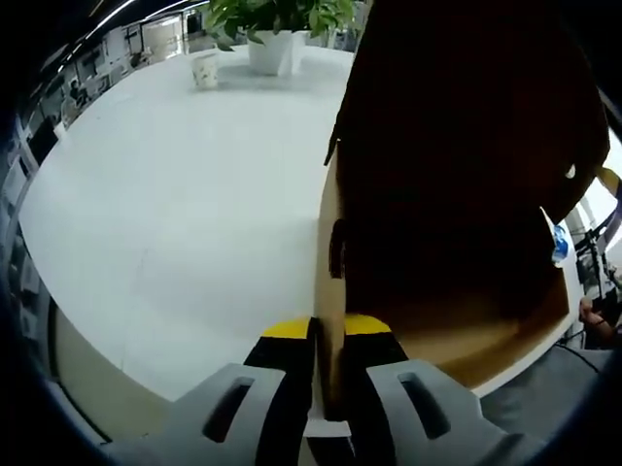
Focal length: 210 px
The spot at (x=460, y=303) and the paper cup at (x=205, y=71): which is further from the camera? paper cup at (x=205, y=71)
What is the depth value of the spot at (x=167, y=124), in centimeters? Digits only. 26.8
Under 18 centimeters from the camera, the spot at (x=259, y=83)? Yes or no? no
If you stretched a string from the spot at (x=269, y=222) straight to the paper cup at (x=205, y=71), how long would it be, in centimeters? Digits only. 41.5
